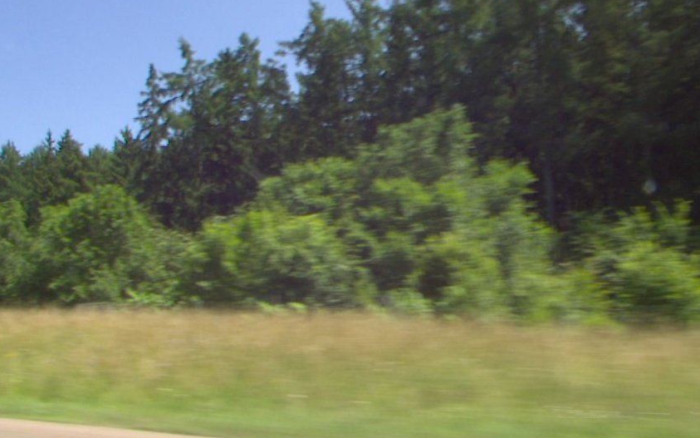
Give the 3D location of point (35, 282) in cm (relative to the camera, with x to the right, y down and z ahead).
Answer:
(-2067, 407, 5329)

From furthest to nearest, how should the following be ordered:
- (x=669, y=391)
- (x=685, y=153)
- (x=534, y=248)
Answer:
(x=685, y=153) > (x=534, y=248) > (x=669, y=391)

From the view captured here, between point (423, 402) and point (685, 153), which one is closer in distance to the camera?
point (423, 402)

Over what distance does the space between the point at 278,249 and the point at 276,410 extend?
1821cm

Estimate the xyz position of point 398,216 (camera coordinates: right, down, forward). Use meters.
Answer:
(1.97, -0.08, 33.65)

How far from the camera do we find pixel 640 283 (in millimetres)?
22807

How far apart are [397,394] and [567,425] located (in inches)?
141

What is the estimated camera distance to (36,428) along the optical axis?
36.1 ft

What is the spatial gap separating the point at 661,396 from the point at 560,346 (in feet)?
8.03

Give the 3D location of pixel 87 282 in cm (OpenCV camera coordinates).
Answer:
(-1524, 359, 4715)

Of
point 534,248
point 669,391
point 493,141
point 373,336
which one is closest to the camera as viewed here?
point 669,391

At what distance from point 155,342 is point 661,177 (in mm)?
38721

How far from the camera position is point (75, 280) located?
50.6 m

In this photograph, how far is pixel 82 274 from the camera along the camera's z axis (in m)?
48.6

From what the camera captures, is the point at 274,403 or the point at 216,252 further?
the point at 216,252

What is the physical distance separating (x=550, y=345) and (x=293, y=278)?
17.4 meters

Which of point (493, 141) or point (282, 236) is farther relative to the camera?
point (493, 141)

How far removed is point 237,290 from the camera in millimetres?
31857

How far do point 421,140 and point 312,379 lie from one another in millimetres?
25079

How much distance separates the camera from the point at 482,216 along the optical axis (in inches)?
1498

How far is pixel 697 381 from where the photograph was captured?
34.1 feet

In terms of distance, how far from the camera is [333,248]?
106ft

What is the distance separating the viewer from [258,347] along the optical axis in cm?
1572
